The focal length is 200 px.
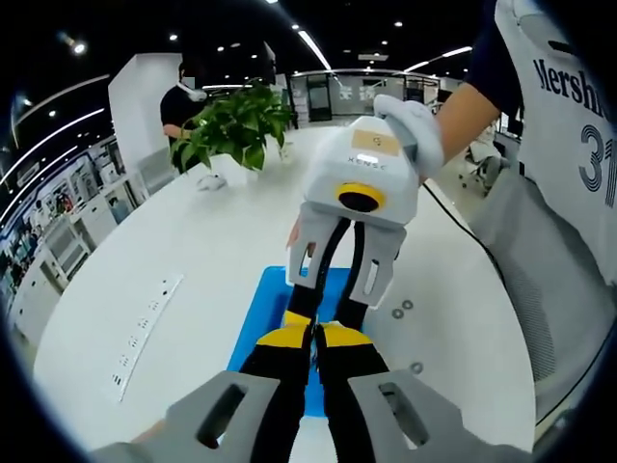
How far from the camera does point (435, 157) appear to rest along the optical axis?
10.0cm

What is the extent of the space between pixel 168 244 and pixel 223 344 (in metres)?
0.33

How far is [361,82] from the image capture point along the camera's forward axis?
4846 mm

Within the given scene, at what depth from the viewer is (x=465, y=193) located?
190.1cm

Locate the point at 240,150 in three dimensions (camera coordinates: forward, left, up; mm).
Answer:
(504, 196, 224)

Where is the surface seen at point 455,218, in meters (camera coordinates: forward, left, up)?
(0.377, -0.327, 0.032)

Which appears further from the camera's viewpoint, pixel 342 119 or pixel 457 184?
pixel 342 119

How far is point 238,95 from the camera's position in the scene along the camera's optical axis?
493 millimetres

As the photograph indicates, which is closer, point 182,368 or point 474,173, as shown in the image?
point 182,368

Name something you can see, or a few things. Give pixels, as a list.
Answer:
- ceiling strips (310, 43)

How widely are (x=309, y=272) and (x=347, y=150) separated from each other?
9.3cm

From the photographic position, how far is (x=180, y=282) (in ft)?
1.02

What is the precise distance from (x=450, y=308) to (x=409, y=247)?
137 millimetres

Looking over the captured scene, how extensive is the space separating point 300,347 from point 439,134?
14.4cm

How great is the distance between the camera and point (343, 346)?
0.08 meters

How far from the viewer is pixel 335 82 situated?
502.1cm

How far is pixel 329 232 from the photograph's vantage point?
0.511 feet

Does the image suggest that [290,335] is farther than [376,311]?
No
